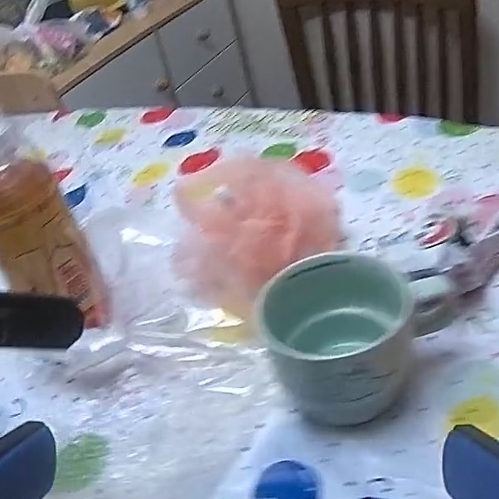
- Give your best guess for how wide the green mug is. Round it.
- 10 centimeters
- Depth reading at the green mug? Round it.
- 40 centimeters
